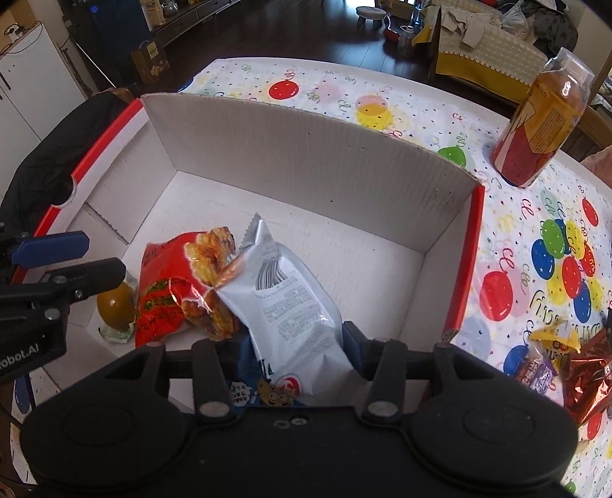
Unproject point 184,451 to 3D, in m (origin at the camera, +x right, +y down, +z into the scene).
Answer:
(-0.022, 0.036, 0.042)

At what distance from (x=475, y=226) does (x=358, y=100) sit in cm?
27.1

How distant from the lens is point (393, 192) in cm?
19.2

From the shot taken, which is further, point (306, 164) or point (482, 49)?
point (482, 49)

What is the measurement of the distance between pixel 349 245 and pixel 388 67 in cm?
193.2

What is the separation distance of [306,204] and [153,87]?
2.050 m

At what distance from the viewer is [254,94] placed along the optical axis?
33.9 cm

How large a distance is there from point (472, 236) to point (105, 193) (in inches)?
10.82

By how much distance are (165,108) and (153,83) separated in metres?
2.035

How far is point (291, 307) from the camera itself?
13.1 cm

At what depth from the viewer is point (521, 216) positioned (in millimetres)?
253

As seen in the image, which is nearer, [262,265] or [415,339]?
[262,265]

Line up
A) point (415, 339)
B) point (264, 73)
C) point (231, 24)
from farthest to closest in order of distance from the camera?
point (231, 24)
point (264, 73)
point (415, 339)

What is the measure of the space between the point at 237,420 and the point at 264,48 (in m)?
2.316

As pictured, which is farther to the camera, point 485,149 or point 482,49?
point 482,49

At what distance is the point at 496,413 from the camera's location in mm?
46

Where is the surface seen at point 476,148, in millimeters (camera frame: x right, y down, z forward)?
(224, -143, 292)

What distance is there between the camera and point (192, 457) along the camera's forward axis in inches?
1.63

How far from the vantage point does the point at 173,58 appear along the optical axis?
1.724 m

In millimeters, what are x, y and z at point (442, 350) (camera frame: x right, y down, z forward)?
(48, 30, 84)

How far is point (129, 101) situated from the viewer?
1.325 ft

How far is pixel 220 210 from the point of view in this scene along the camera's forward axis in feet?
0.870

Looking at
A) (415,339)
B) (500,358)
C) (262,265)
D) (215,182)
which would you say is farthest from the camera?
(215,182)
